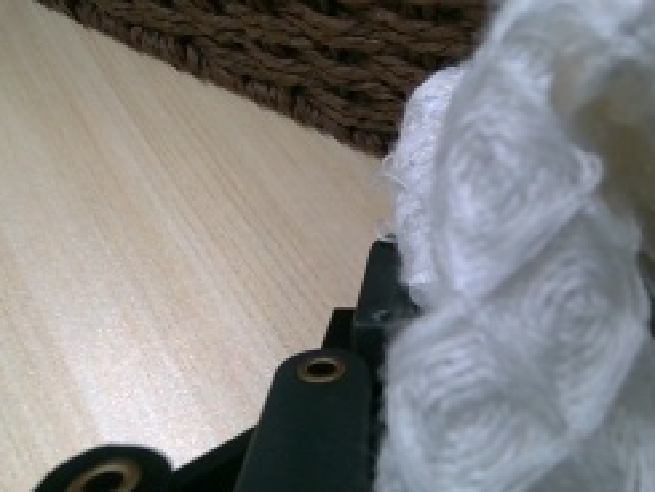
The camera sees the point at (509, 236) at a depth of 5.9 centimetres.
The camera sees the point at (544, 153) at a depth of 5.7 centimetres.
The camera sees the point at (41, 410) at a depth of 13.4 centimetres.
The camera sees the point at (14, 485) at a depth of 12.7 centimetres.
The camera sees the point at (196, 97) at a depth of 17.1 centimetres.
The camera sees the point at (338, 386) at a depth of 7.6 centimetres.
